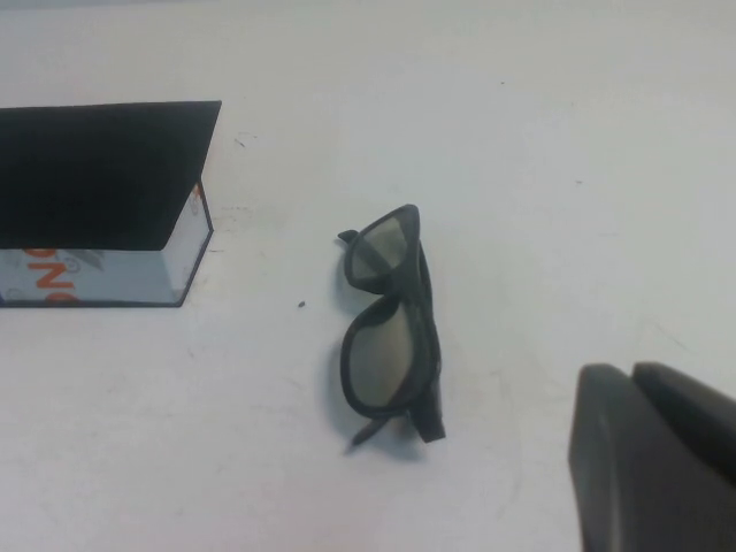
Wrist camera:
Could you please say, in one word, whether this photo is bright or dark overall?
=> Bright
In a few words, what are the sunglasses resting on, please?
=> A pale, flat surface
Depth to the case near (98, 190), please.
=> approximately 0.363 m
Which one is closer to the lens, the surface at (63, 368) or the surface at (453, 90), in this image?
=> the surface at (63, 368)
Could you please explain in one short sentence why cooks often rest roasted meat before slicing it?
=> Resting helps the meat keep more of its juices when it is sliced.
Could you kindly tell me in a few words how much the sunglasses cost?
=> Can't tell from the photo
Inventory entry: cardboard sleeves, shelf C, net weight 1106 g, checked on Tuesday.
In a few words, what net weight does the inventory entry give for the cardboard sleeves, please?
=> 1106 g
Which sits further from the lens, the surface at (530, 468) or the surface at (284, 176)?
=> the surface at (284, 176)
